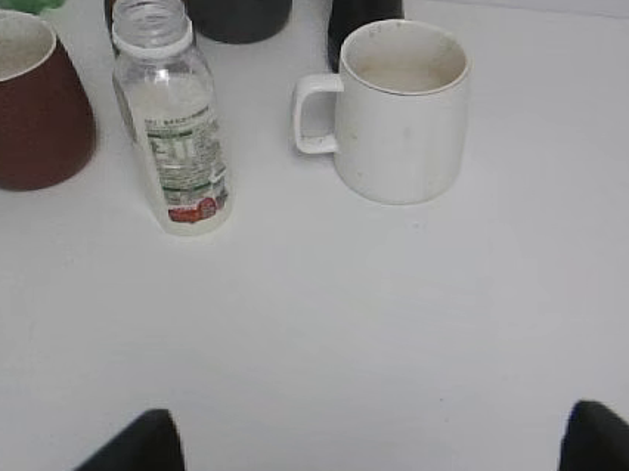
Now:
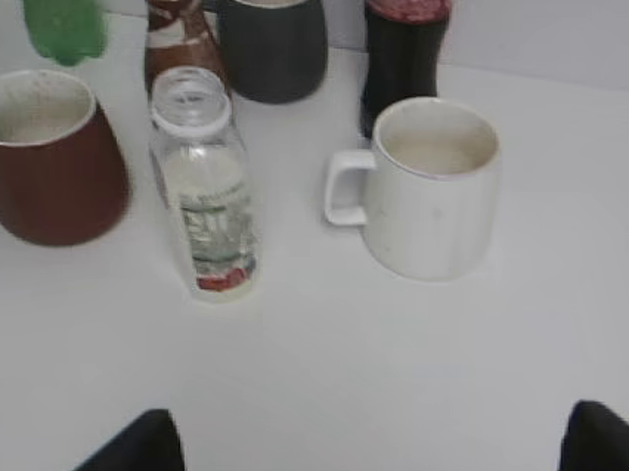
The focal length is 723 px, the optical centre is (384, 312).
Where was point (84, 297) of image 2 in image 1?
[57, 237]
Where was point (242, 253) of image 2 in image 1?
[213, 181]
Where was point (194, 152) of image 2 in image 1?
[157, 76]
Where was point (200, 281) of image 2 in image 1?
[171, 212]
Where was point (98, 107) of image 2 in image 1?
[59, 44]
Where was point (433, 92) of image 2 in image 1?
[399, 13]
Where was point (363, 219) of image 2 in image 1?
[334, 146]
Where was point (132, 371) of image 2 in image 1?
[110, 305]
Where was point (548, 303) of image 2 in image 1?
[523, 222]
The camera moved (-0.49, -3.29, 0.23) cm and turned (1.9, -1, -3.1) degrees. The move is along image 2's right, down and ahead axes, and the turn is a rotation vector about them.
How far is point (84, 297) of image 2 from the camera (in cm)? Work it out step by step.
Same point in image 1: (57, 237)
Lens distortion: small
With the camera's turn undone = (57, 237) rotated by (-1.9, 1, 3.1) degrees = (77, 245)
Parallax in y = 245 - 297 = -52 px
Pixels from centre = 245 - 312 = -67 px
Depth = (focal length * move down - pixels from centre * move ahead) / parallax = (723 * (-3.29) - (-67) * 0.23) / (-52) = (-2378.67 - (-15.41)) / (-52) = -2363.26 / (-52) = 45.4 cm
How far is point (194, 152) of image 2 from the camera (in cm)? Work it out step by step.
Same point in image 1: (157, 76)
Lens distortion: small
With the camera's turn undone = (157, 76) rotated by (-1.9, 1, 3.1) degrees = (185, 92)
Parallax in y = 92 - 152 = -60 px
Pixels from centre = 92 - 312 = -220 px
Depth = (focal length * move down - pixels from centre * move ahead) / parallax = (723 * (-3.29) - (-220) * 0.23) / (-60) = (-2378.67 - (-50.6)) / (-60) = -2328.07 / (-60) = 38.8 cm
